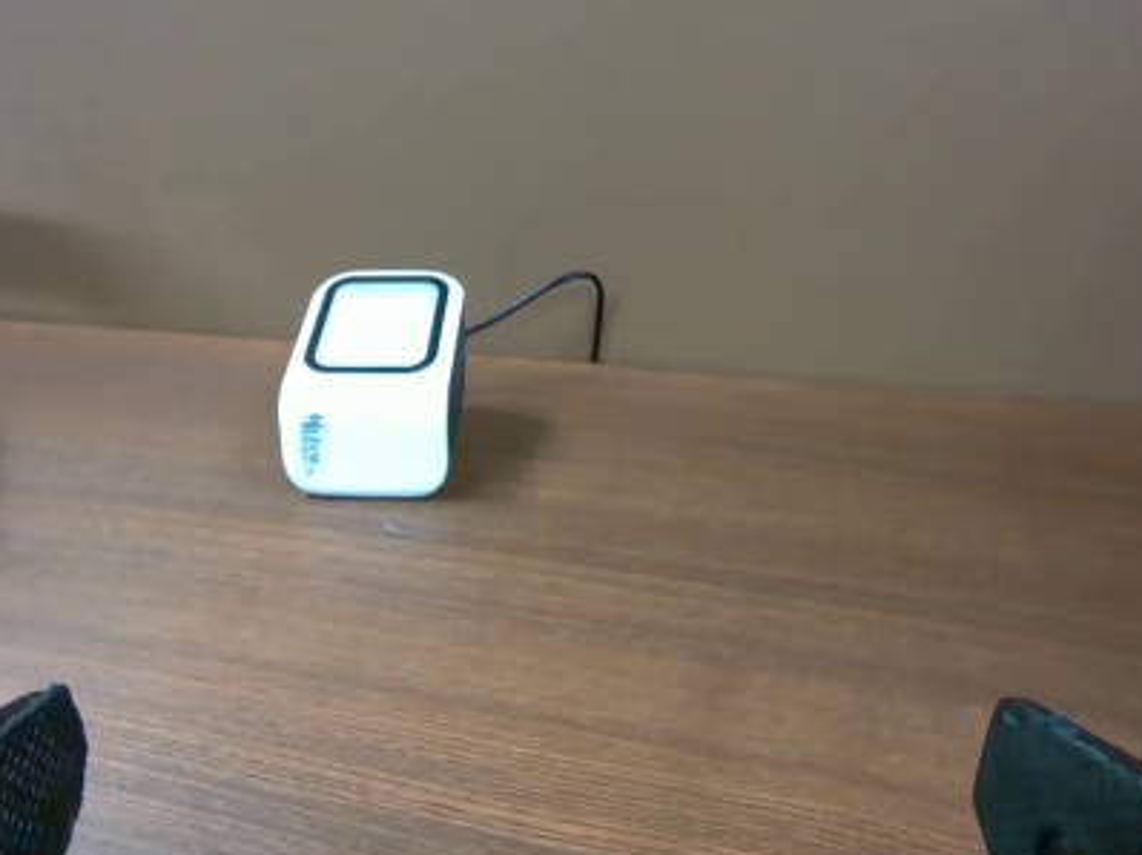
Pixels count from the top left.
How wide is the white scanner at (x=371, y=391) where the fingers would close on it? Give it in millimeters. Close to 93 millimeters.
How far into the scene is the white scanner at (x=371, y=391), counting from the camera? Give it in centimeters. Maybe 47.8 centimeters.
